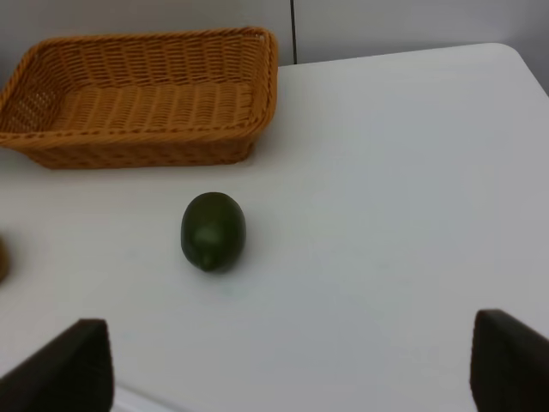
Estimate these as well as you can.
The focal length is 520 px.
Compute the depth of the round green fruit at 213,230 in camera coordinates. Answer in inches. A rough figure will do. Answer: It's roughly 16 in from the lens.
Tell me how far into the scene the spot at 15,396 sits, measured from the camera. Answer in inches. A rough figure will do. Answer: Depth: 3 in.
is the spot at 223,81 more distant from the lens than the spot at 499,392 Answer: yes
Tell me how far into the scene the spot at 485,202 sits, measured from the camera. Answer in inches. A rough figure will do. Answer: Roughly 19 in.
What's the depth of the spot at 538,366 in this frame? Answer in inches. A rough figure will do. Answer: 4 in from the camera.
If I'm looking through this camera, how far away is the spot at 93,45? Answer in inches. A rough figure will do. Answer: The camera is 24 in from the spot at 93,45.
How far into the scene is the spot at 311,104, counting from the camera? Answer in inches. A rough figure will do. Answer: The depth is 24 in.
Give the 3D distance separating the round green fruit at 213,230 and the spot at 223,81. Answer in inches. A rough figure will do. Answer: About 11 in, straight-line.
